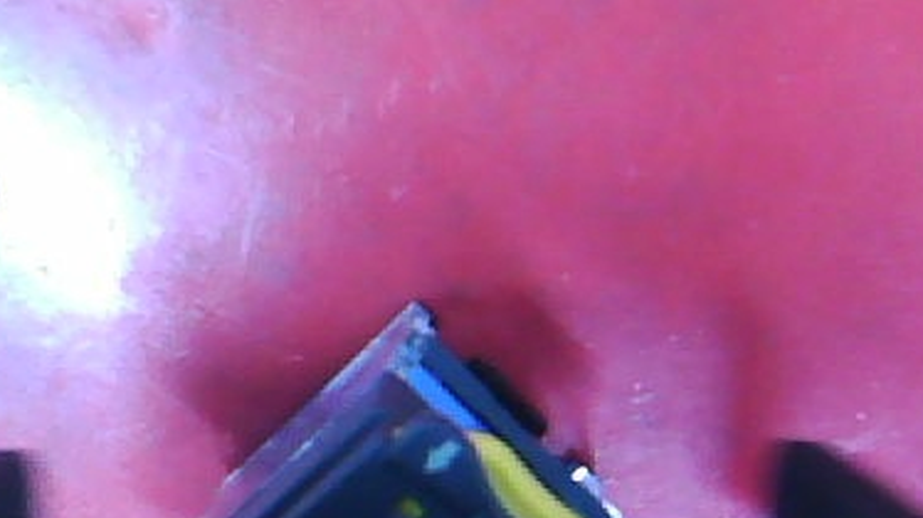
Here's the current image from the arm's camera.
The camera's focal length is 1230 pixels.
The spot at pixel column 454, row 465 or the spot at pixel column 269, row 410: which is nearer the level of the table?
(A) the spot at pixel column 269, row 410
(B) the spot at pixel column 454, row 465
(A) the spot at pixel column 269, row 410
